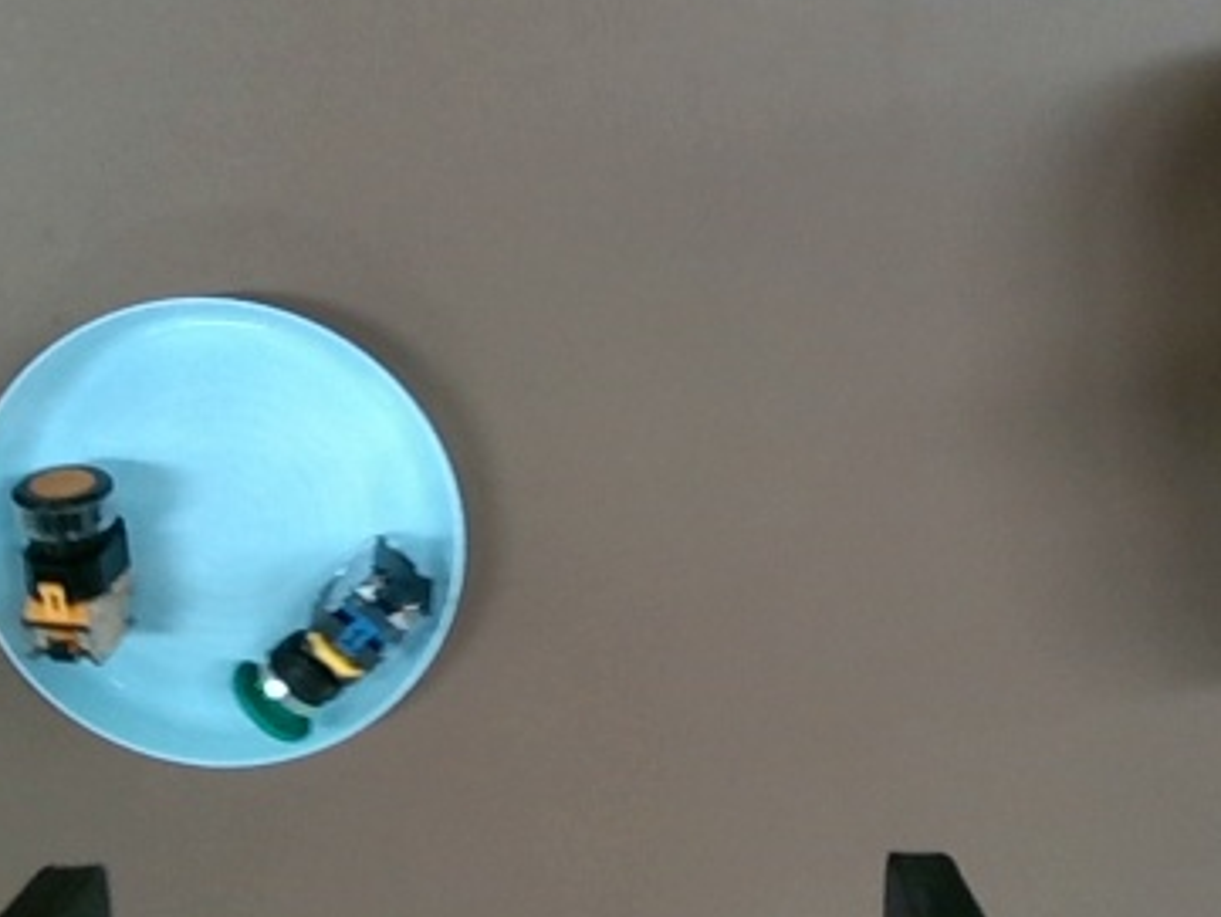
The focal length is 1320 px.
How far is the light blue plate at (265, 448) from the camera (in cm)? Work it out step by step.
Physical size: about 18.4 cm
Edges: (214, 299), (214, 766)
Apparent size = 766 - 299 = 467 px
Depth = focal length * physical size / apparent size = 1320 * 18.4 / 467 = 52.0 cm
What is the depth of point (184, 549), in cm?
50.8
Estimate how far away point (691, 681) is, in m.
0.530
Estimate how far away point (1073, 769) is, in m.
0.546
